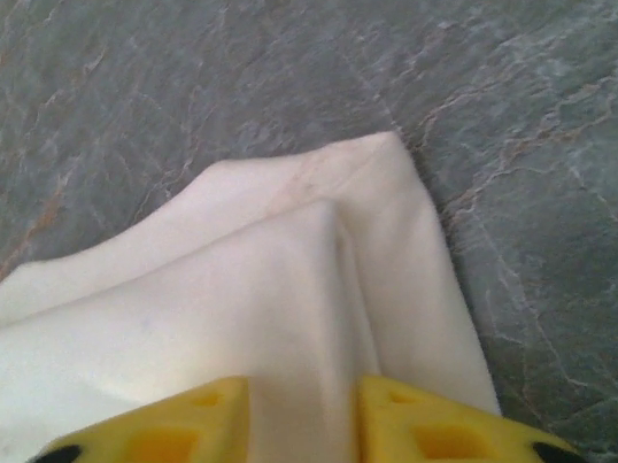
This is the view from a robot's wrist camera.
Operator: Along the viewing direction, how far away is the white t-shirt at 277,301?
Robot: 0.098 m
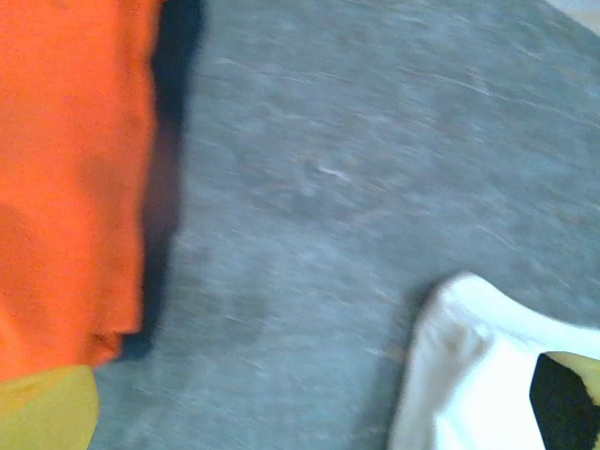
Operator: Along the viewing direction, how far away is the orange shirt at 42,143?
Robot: 0.172 m
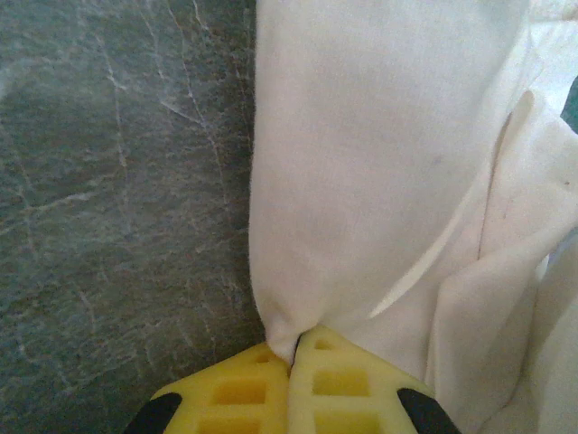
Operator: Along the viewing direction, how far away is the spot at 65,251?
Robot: 0.062 m
